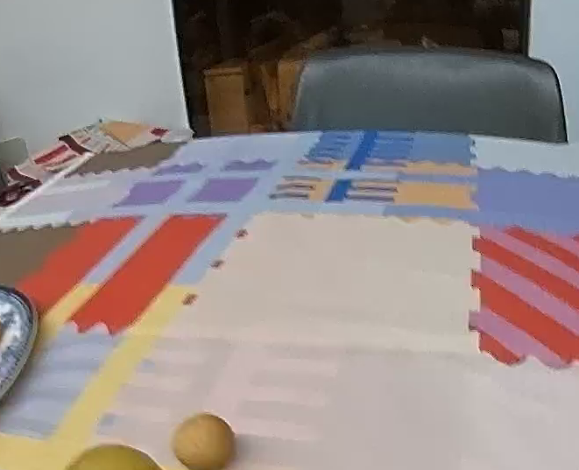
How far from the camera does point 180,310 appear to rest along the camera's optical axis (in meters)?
0.359

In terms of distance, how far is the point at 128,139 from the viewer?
163.2 centimetres

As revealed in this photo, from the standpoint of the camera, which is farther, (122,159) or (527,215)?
(122,159)

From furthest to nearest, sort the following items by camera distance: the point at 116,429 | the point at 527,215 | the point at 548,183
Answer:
the point at 548,183 > the point at 527,215 > the point at 116,429

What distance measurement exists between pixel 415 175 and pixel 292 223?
157 millimetres

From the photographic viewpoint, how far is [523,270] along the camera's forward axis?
359 millimetres

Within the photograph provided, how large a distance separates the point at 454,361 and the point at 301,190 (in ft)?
0.933

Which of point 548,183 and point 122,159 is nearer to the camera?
point 548,183

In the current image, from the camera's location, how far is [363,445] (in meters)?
0.234

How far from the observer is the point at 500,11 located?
4.089 feet

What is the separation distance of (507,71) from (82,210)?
22.12 inches

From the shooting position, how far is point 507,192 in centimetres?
49.1

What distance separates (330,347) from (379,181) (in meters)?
0.266

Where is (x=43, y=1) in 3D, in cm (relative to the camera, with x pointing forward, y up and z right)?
(168.1, 89.2, -88.2)

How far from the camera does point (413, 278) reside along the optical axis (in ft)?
1.186

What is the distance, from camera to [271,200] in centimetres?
51.2

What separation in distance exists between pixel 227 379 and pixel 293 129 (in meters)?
0.525

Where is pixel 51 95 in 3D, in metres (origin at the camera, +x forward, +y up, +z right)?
(1.850, 0.565, -0.883)

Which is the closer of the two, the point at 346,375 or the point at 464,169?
the point at 346,375

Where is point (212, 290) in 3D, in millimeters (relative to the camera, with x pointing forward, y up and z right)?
(376, -37, -54)

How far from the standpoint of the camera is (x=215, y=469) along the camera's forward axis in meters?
0.225

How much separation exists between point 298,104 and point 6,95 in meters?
1.645

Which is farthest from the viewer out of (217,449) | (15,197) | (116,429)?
(15,197)
